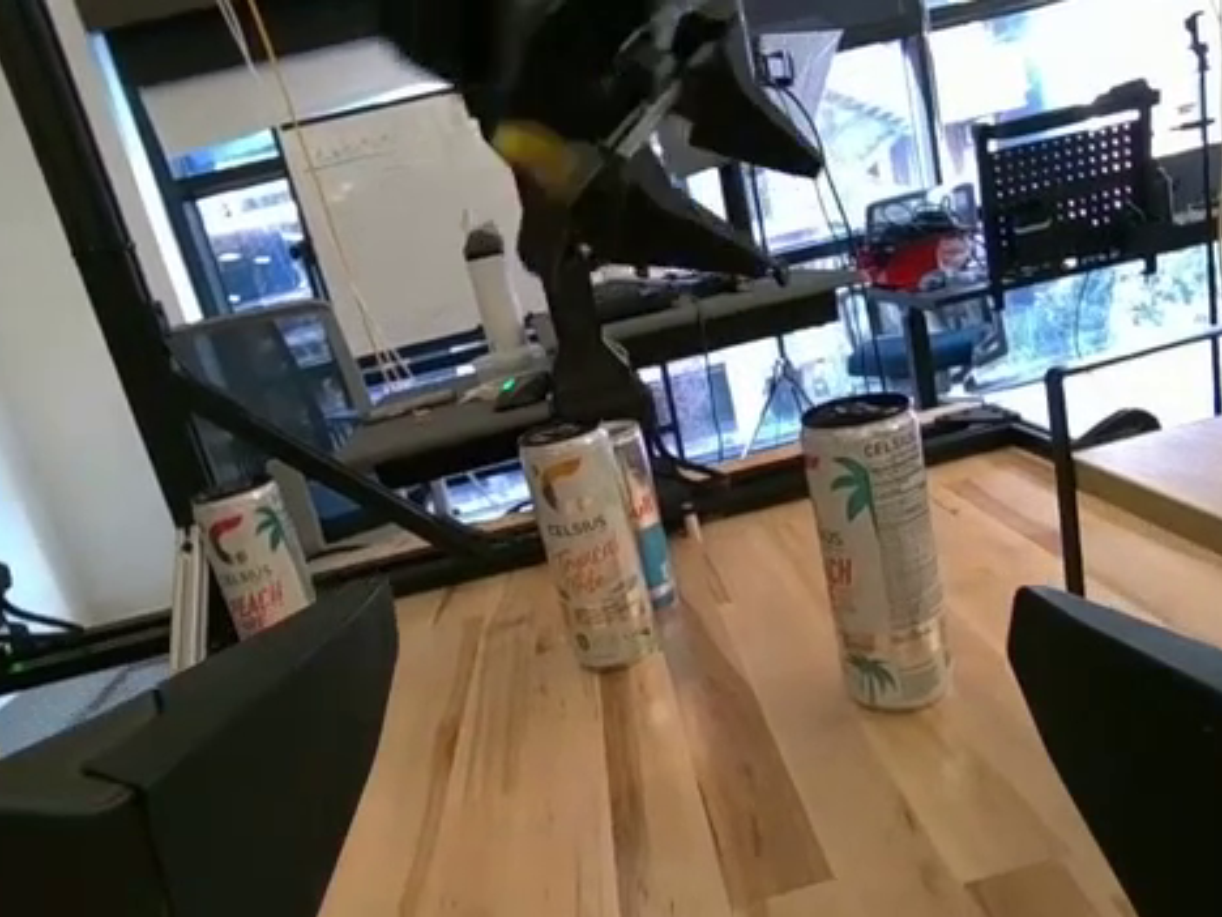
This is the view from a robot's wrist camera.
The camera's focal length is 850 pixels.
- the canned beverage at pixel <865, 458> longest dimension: 0.16 m
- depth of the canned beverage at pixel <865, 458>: 0.39 m
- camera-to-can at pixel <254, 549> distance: 0.58 m
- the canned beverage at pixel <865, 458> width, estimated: 0.05 m
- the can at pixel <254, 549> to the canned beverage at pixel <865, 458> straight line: 0.42 m
